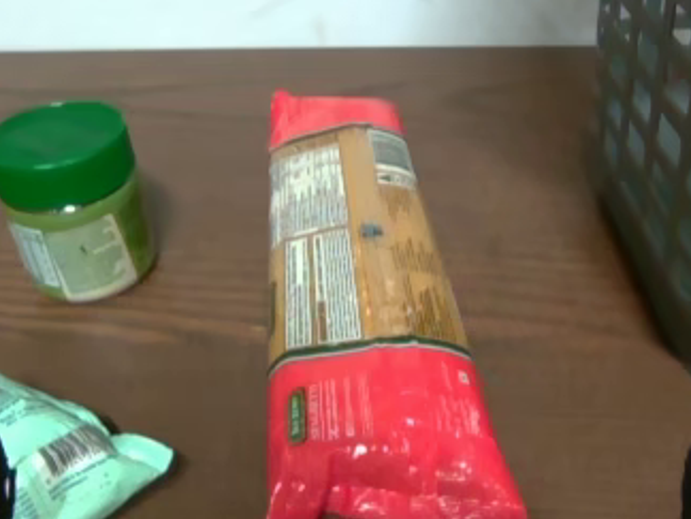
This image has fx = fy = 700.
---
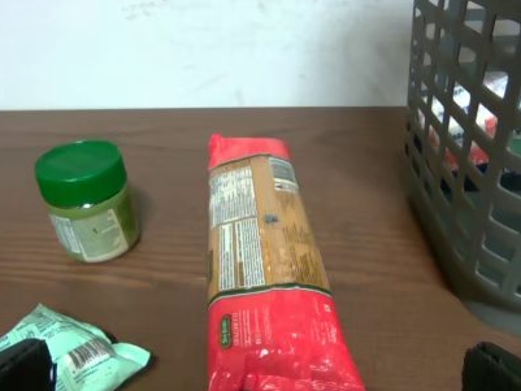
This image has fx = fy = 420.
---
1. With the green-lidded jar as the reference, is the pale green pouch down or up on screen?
down
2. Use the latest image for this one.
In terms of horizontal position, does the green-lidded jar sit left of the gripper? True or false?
true
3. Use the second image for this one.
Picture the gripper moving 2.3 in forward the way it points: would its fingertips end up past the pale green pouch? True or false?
false
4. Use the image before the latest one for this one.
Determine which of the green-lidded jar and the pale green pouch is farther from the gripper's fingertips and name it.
the green-lidded jar
